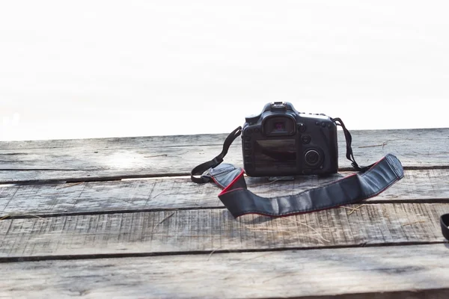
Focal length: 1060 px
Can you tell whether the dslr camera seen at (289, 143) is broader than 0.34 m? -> no
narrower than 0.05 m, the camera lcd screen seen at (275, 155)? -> no
